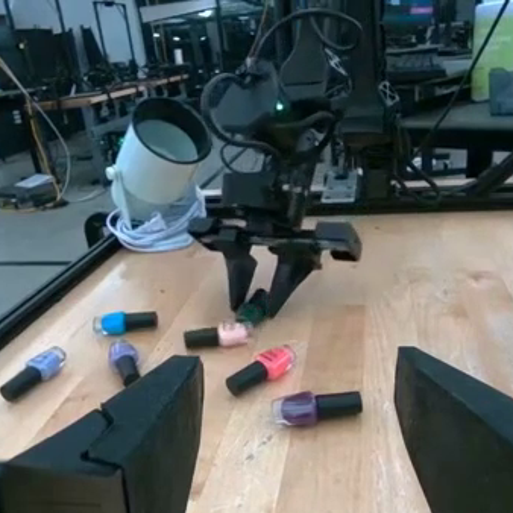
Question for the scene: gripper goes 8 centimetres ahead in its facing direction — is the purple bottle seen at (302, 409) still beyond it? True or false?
true

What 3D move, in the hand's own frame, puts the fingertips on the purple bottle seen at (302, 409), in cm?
2.5 centimetres right, then 14.6 centimetres down, then 19.4 centimetres forward

